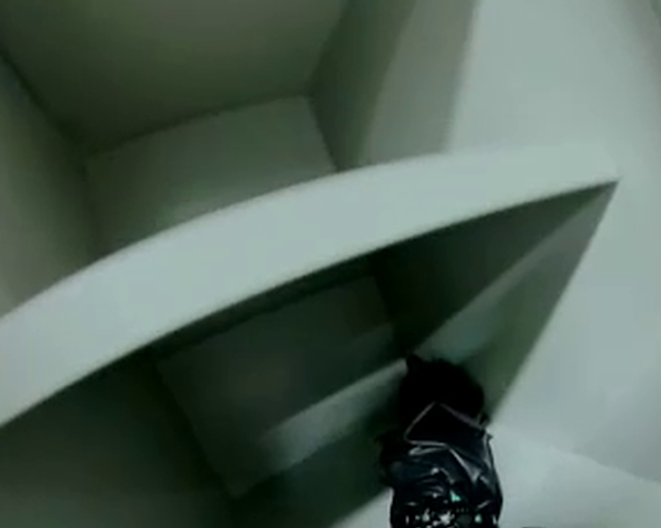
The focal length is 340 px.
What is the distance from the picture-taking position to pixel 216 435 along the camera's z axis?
34.8 cm

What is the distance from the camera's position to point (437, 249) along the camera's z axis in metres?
0.28

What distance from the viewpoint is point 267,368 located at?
1.239 feet

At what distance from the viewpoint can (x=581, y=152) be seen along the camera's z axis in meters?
0.13

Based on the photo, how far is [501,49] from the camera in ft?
0.57

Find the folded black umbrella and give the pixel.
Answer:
(441, 485)

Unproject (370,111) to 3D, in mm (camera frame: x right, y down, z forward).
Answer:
(32, -142, 322)

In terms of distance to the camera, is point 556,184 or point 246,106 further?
point 246,106

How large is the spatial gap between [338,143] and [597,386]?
350 millimetres

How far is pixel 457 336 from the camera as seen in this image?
28.3 cm

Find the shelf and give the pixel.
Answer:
[253, 258]

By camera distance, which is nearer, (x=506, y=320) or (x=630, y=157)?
(x=630, y=157)

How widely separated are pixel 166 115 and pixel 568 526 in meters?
0.51

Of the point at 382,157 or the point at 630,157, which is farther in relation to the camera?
the point at 382,157

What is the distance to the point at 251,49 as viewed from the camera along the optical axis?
1.151 ft

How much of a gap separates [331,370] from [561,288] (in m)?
0.28

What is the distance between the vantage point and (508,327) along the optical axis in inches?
8.77

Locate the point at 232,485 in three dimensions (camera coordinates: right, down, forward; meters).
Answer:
(-0.119, 0.235, 0.336)

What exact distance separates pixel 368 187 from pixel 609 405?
19.0cm
